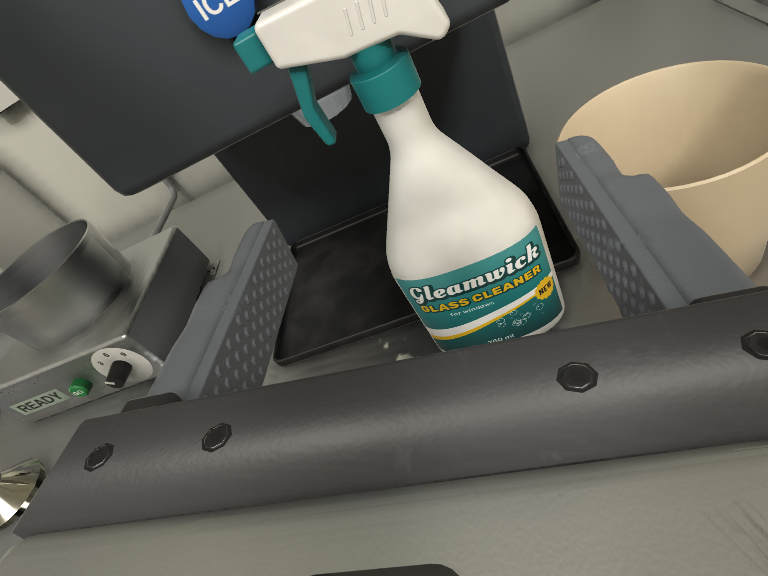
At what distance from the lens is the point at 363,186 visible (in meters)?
0.54

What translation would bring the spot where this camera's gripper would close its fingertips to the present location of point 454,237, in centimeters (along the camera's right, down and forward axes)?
(3.4, -0.6, 13.8)

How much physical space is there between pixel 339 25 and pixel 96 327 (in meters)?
0.47

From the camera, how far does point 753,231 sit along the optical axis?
0.28m

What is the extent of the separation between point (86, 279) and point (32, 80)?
0.963 feet

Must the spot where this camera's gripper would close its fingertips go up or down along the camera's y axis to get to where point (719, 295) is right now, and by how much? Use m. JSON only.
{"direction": "down", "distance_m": 0.026}

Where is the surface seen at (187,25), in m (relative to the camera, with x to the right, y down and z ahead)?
(-0.116, -0.155, 0.276)

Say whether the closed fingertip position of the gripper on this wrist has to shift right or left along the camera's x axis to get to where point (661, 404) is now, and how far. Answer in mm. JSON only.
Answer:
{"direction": "right", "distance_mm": 21}

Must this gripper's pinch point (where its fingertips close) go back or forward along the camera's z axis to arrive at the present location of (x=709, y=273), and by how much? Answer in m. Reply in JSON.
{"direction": "back", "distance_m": 0.071}

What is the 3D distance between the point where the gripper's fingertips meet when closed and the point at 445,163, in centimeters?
12.3

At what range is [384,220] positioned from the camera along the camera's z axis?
21.63 inches

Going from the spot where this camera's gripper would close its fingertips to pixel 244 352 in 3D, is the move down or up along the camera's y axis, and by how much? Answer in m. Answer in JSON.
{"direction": "down", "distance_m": 0.041}

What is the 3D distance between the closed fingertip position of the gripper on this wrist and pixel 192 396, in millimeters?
87

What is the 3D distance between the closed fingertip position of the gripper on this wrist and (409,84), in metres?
0.11

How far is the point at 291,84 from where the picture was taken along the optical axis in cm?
30.2

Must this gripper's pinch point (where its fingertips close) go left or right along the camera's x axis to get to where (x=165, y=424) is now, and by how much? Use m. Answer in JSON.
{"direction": "left", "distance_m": 0.044}

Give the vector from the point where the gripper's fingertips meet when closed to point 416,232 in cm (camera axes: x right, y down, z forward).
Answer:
(1.1, -0.9, 14.0)

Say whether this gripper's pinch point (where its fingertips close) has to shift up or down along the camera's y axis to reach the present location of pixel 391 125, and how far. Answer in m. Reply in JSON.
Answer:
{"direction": "up", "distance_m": 0.061}

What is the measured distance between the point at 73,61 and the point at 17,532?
1.030 feet

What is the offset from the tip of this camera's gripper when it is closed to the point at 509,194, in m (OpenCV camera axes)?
(0.067, -0.032, 0.134)
